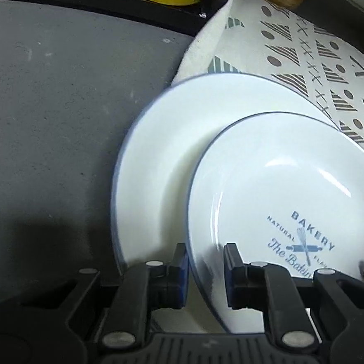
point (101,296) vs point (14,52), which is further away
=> point (14,52)
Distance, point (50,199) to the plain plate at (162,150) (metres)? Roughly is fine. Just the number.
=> 0.08
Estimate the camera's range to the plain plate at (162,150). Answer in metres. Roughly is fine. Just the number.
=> 0.18
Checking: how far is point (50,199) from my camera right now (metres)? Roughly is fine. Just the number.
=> 0.18
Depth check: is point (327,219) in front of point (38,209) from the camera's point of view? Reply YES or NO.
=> NO
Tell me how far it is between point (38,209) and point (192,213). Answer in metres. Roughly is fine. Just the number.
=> 0.09
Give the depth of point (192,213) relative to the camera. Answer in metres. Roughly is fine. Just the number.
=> 0.16
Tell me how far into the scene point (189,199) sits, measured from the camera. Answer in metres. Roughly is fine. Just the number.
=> 0.16
